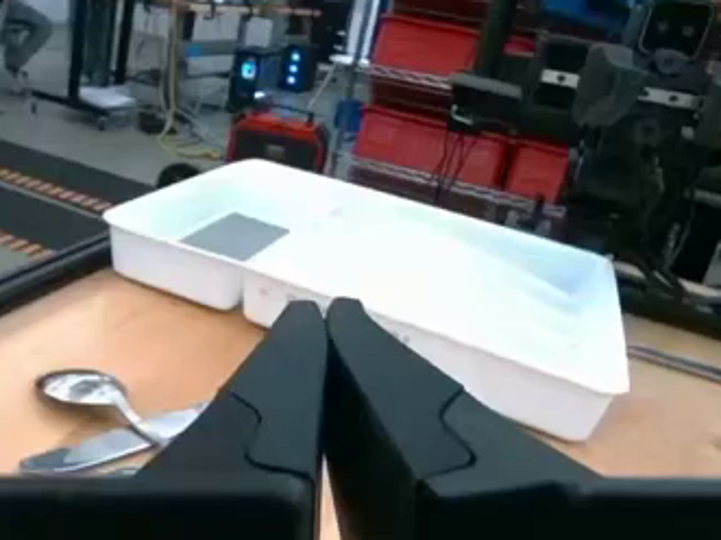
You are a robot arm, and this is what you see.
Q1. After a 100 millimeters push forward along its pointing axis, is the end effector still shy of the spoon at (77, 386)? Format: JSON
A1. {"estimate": true}

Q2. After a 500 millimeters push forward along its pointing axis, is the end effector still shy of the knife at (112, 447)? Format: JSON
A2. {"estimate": false}

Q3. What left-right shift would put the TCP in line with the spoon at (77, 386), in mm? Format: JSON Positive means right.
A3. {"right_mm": -116}

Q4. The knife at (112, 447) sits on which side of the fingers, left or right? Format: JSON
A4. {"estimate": "left"}

